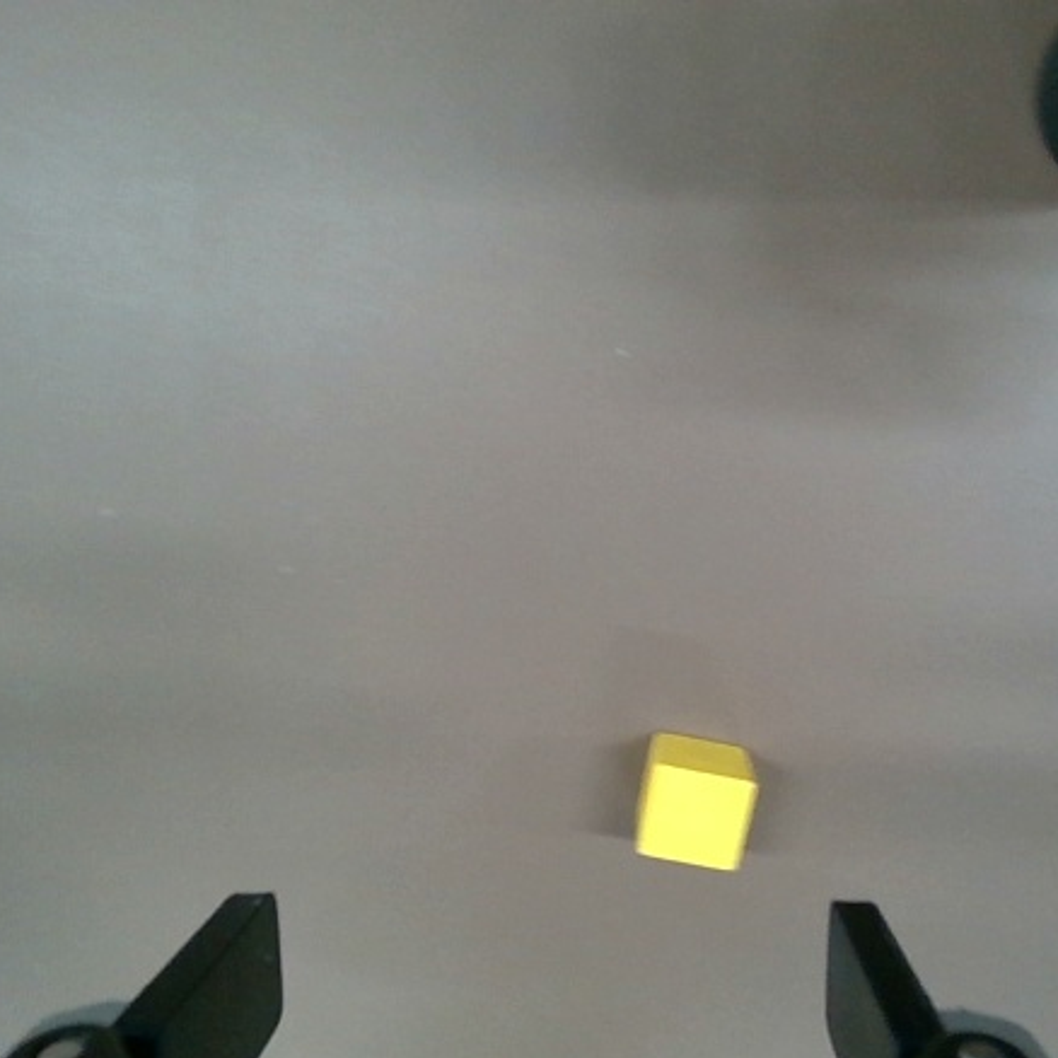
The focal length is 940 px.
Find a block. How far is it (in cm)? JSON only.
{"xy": [701, 805], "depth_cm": 46.5}
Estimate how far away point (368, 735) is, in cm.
51.4
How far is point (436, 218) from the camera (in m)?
0.457
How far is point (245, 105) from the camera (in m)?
0.450
